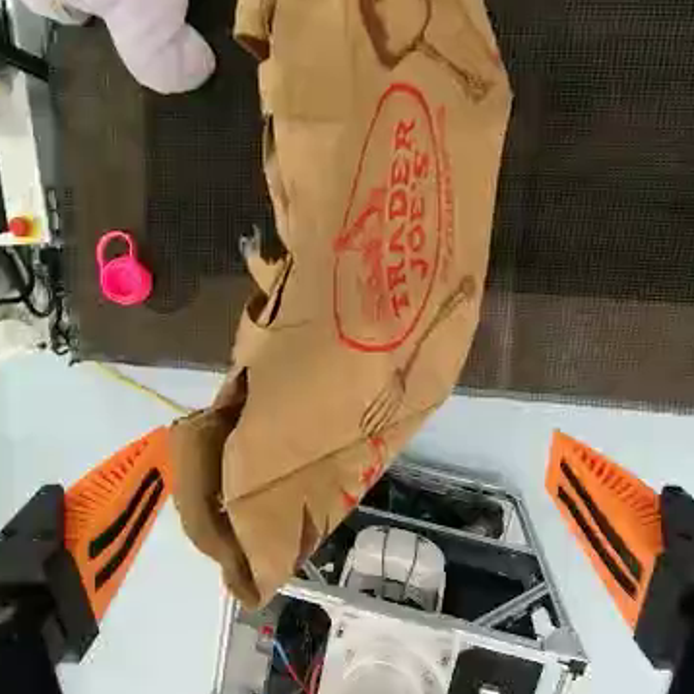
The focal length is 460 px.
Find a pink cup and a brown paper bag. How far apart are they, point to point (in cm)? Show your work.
Pink cup: at (125, 283), depth ≈ 53.5 cm
Brown paper bag: at (384, 80), depth ≈ 26.6 cm
Difference in the image plane ≈ 29.9 cm
Depth difference = 53.5 - 26.6 = 26.9 cm
Total distance = sqrt(difference in the image plane^2 + depth difference^2) = sqrt(29.9^2 + 26.9^2) = 40.2 cm
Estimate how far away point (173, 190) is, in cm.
52.8
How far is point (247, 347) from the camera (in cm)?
21.4
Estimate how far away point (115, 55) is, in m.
0.51
